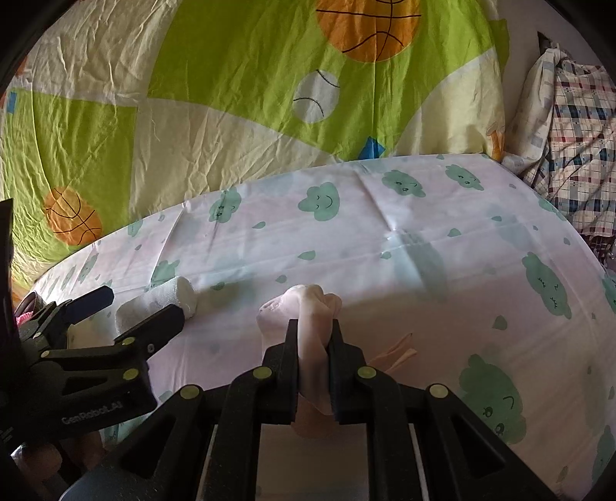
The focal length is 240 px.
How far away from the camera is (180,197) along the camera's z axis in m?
0.317

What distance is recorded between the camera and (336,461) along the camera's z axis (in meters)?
0.091

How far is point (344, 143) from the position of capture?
0.941ft

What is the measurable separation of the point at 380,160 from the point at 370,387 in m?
0.298

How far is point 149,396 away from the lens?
0.234ft

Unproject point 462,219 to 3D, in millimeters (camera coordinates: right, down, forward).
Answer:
(146, -44, 190)

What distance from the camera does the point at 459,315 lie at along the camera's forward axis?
0.131m

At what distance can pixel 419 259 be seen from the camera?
169 millimetres

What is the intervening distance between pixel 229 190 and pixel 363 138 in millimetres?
196

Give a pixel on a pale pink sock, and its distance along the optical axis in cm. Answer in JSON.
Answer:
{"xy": [308, 304], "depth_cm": 10.7}

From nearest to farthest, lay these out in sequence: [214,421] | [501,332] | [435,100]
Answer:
1. [214,421]
2. [501,332]
3. [435,100]

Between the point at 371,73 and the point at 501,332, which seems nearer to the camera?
the point at 501,332

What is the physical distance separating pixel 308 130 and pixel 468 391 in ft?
1.028

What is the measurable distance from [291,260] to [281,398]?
13.2 centimetres

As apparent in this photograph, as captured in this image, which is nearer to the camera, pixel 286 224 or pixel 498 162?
pixel 286 224

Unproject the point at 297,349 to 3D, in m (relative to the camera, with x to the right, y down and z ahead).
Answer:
(-0.006, 0.034, 0.091)

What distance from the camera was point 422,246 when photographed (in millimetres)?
177

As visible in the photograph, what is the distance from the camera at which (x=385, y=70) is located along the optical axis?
207 mm
